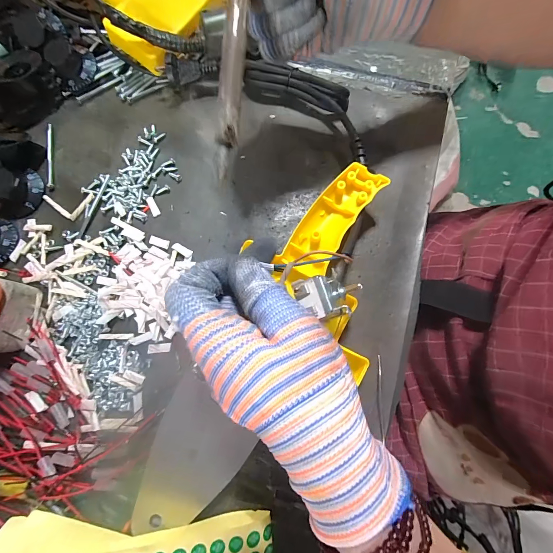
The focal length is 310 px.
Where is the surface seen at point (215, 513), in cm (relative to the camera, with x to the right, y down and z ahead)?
(-4.5, 17.2, 22.3)

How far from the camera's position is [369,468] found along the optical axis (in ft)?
0.413

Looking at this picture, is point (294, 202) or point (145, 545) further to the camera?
point (294, 202)

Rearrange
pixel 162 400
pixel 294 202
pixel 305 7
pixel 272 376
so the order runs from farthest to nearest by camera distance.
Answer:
pixel 294 202
pixel 162 400
pixel 305 7
pixel 272 376

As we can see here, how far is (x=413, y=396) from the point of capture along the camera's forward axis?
0.328 metres

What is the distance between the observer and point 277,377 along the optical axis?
12.9cm

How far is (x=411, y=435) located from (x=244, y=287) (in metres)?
0.275

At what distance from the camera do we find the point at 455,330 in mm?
282

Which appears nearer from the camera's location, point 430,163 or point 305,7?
point 305,7

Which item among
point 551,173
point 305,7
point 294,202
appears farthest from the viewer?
point 551,173

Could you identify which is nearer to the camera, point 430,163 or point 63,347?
point 63,347

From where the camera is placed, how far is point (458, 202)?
3.617 ft

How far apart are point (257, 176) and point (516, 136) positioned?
1.348 metres

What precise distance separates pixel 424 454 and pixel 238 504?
7.85 inches

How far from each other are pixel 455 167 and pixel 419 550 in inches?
46.00

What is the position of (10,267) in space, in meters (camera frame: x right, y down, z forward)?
(-0.236, -0.008, 0.272)

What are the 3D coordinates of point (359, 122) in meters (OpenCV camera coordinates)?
(0.082, -0.153, 0.304)

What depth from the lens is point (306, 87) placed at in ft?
0.952

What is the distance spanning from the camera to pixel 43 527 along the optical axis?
0.191 m

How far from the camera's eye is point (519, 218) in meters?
0.295

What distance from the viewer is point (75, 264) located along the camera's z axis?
270mm

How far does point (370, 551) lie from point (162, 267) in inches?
8.68

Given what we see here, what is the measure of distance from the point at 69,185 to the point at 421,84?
1.179 ft
